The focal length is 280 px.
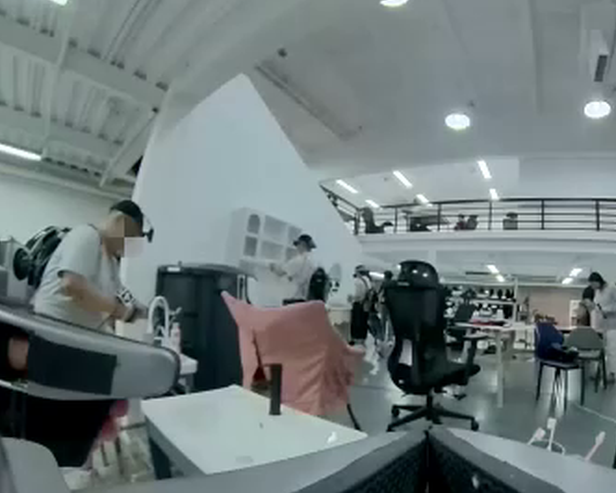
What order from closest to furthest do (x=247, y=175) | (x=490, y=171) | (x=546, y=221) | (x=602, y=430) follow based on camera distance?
(x=602, y=430) → (x=247, y=175) → (x=546, y=221) → (x=490, y=171)

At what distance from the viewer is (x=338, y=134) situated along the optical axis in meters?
8.011

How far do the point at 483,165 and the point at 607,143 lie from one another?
300.2 centimetres

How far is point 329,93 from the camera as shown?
6.585 metres

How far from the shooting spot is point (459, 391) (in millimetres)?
1434

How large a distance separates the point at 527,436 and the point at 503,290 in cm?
519.1

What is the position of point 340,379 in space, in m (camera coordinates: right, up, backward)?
(0.141, -0.717, -1.442)

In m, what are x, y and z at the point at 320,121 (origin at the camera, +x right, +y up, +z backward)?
(0.170, 3.306, -7.538)

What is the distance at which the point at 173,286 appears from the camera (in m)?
2.116

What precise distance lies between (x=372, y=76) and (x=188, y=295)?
5.737 meters

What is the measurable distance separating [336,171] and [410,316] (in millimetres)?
7379

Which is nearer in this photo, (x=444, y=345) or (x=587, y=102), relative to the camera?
(x=444, y=345)

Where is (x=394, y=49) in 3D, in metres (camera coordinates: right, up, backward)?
(1.304, 3.832, -4.810)

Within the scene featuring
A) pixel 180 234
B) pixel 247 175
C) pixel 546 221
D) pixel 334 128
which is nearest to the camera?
pixel 180 234

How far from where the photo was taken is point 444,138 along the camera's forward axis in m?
6.197

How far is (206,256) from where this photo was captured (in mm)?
3349

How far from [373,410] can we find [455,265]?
546.5 cm

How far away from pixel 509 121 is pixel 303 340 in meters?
6.523

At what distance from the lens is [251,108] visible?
12.690 ft

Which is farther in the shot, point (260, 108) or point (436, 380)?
point (260, 108)

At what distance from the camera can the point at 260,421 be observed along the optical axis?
0.851 metres

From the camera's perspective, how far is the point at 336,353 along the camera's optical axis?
1364 mm

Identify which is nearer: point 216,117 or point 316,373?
point 316,373
